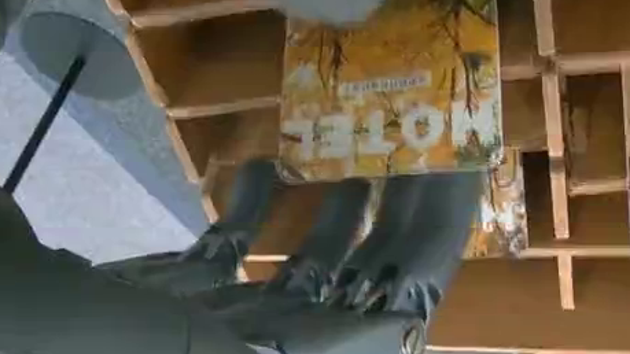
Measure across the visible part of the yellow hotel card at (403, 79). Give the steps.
Actual size ≈ 5.3 cm
Edges: (282, 89), (498, 72)
Size in the image = √((498 - 282)² + (89 - 72)²) = 217 px
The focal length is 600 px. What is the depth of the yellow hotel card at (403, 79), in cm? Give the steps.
Depth = focal length × actual size / size in the image = 600 × 5.3 / 217 = 14.7 cm
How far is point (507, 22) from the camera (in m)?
0.138
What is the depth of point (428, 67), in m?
0.137
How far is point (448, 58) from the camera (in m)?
0.136
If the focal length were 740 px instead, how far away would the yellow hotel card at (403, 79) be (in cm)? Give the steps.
Depth = focal length × actual size / size in the image = 740 × 5.3 / 217 = 18.1 cm
